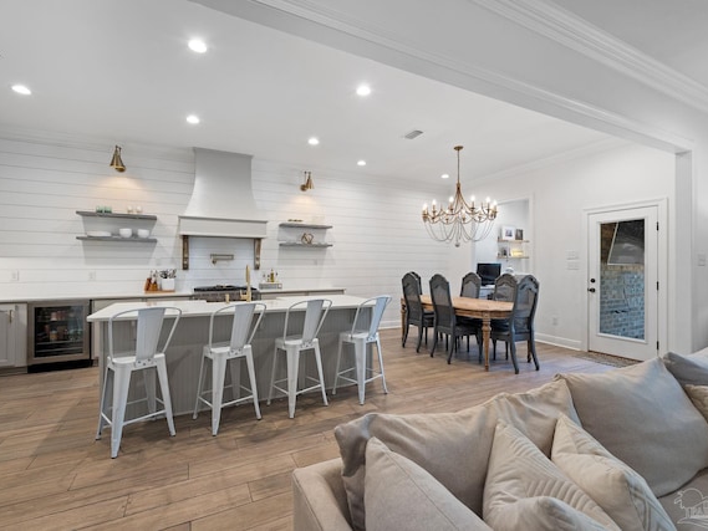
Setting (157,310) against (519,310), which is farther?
(519,310)

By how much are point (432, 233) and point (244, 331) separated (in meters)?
5.41

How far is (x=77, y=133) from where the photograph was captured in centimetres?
453

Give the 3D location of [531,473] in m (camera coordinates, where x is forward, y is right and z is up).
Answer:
(0.91, 0.45, -0.53)

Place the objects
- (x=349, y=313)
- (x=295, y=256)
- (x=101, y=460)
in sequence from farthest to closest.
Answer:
(x=295, y=256)
(x=349, y=313)
(x=101, y=460)

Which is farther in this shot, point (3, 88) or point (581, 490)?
point (3, 88)

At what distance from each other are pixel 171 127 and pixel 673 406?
5.12 m

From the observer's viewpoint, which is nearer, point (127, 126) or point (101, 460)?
point (101, 460)

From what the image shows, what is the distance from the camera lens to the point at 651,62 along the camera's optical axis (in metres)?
2.91

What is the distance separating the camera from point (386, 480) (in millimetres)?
813

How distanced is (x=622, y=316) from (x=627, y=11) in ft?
12.8

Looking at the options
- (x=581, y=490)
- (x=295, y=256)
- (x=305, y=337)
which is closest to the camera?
(x=581, y=490)

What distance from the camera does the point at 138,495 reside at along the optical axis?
1.95 meters

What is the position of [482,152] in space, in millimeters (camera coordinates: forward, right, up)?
(5349, 1912, 1696)

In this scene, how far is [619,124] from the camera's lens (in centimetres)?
288

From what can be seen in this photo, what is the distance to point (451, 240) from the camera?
752 cm

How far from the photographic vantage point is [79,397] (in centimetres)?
336

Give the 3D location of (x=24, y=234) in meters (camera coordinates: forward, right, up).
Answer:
(4.42, -4.22, 0.40)

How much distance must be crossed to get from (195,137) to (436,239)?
490 centimetres

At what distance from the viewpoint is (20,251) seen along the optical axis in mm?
4398

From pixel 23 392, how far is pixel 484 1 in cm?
515

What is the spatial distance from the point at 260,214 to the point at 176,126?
5.49 feet

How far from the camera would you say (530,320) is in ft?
14.5
